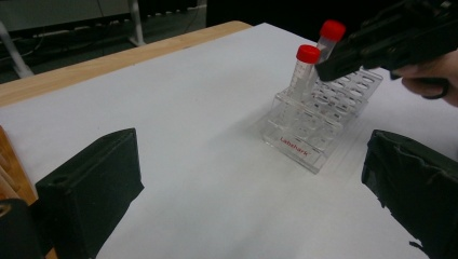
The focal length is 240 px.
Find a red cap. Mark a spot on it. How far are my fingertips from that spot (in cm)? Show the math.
Where the fingertips would meet: pixel (248, 145), depth ≈ 11.4 cm
Red cap: pixel (333, 28), depth ≈ 22.4 cm
Forward = object depth − fingertip depth = 22.4 − 11.4 = 11.0 cm
Right of the fingertips ≈ 9.0 cm
Down from the fingertips ≈ -10.5 cm
Straight-line distance = √(forward² + right² + down²) = √(11.0² + 9.0² + (-10.5)²) = 17.7 cm
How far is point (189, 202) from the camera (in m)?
0.233
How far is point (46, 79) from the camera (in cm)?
38.9
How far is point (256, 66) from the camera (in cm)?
45.6
